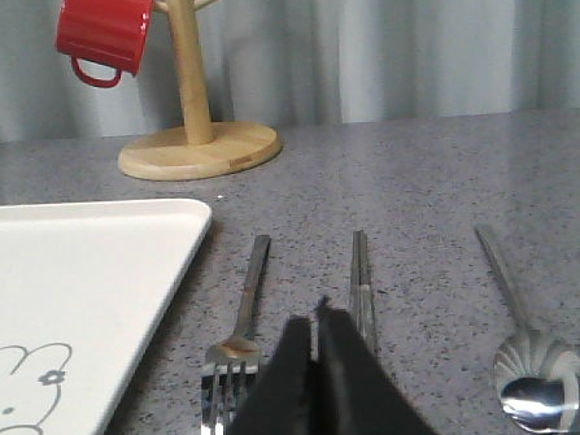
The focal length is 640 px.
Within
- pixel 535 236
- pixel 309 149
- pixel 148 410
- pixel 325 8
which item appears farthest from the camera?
pixel 325 8

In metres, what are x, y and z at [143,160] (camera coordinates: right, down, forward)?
(-0.129, -0.050, 0.563)

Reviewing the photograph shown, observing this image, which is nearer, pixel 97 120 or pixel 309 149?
pixel 309 149

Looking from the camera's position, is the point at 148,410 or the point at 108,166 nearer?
the point at 148,410

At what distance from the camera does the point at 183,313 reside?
13.47 inches

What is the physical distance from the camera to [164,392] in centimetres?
28.3

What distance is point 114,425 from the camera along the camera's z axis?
26.7 centimetres

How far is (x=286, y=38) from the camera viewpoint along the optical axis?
655 millimetres

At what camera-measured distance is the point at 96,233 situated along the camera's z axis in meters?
0.447

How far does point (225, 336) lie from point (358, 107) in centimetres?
40.1

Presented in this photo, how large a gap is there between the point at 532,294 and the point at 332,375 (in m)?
0.267

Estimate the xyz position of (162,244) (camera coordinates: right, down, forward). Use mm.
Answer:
(-83, 18, 420)

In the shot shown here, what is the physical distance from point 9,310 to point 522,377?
266 millimetres

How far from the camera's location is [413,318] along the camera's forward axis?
0.317 metres

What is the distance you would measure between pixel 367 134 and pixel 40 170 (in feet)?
1.014

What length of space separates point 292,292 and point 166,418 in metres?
0.107

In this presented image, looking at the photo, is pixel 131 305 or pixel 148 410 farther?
pixel 131 305

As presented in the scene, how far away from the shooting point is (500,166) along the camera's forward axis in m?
0.508

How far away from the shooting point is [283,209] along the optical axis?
0.463 meters

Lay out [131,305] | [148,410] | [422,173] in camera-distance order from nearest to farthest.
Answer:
[148,410] < [131,305] < [422,173]

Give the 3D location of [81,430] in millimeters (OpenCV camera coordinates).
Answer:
(-83, 84, 263)

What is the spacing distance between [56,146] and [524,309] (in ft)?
1.686

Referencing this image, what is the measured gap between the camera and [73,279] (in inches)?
15.22
